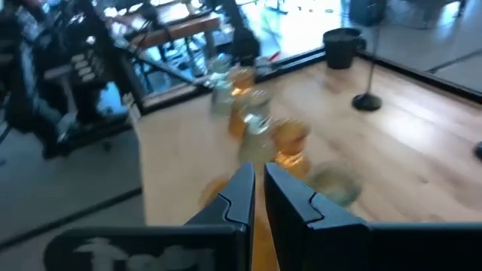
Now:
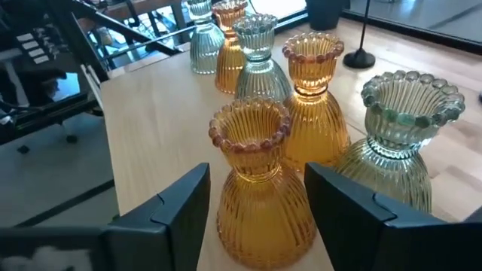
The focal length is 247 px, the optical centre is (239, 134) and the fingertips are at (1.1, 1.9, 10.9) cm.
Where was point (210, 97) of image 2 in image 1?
[223, 139]
